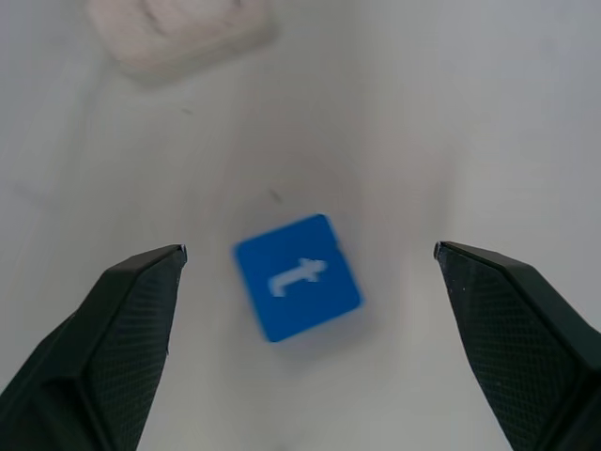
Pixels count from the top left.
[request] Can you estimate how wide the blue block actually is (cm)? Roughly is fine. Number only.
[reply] 3
